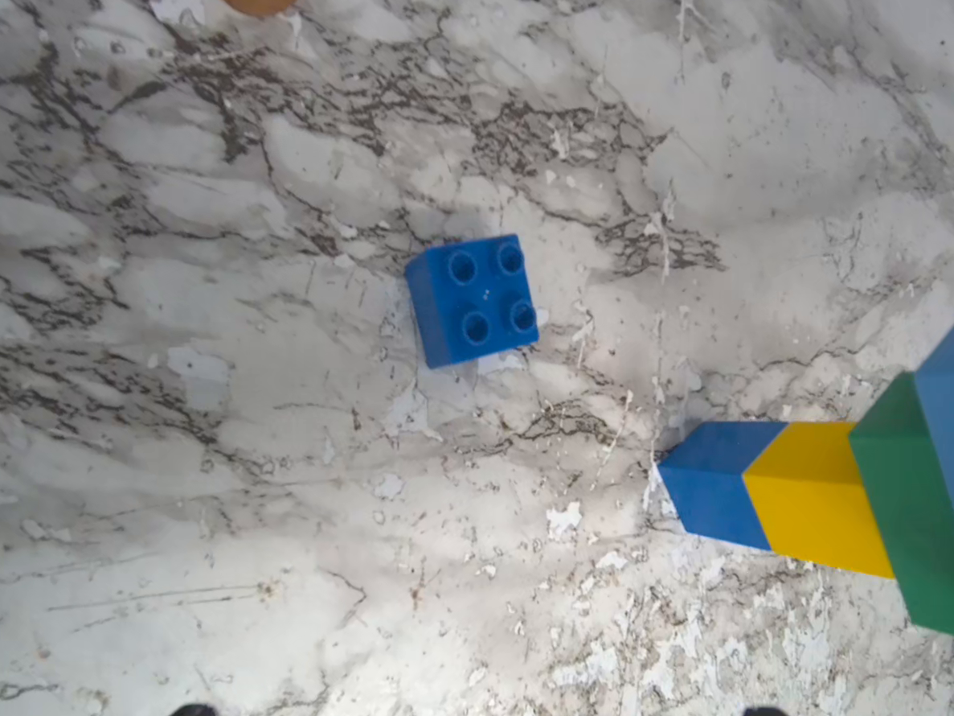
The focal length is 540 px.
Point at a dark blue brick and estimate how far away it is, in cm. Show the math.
Pixel: (469, 290)
Opposite edges: (415, 312), (528, 285)
Apparent size = √((528 - 415)² + (312 - 285)²) = 116 px
Physical size ≈ 3.6 cm
Depth = focal length × physical size / apparent size = 540 × 3.6 / 116 = 16.8 cm
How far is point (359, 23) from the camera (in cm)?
16.5
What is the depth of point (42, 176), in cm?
13.1
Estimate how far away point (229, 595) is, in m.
0.149
